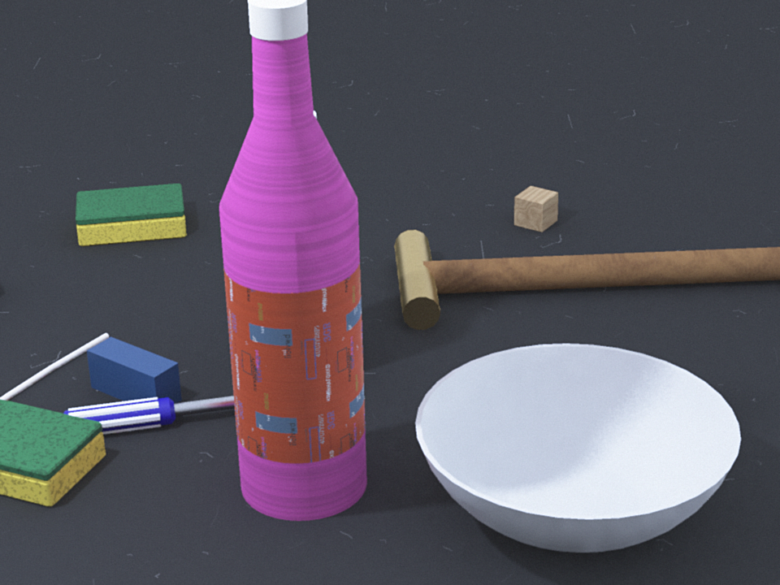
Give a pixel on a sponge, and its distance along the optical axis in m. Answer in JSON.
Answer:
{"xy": [130, 214], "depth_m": 1.225}

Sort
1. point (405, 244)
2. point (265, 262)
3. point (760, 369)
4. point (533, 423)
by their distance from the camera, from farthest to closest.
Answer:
point (405, 244) → point (760, 369) → point (533, 423) → point (265, 262)

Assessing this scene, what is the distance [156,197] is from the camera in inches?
49.29

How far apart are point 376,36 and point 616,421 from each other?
82.6 cm

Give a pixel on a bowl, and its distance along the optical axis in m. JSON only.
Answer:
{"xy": [577, 444], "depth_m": 0.952}

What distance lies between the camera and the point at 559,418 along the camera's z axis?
95.9 centimetres

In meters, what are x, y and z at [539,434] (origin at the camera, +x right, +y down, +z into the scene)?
(0.092, 0.088, 0.955)

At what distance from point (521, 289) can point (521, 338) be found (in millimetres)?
65

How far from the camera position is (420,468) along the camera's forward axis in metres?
0.947

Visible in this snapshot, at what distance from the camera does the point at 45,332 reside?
1.108m

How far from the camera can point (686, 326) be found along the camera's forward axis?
3.601 feet

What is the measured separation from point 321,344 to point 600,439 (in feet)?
0.672

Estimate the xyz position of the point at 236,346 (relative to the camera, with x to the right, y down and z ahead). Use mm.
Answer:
(-86, 30, 867)

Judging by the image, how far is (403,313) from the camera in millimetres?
1094

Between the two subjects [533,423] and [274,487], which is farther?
[533,423]

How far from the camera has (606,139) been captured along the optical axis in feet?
4.624

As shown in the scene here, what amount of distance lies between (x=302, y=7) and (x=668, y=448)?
13.67 inches

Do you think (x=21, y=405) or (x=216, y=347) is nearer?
(x=21, y=405)

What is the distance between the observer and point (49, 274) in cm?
119.0
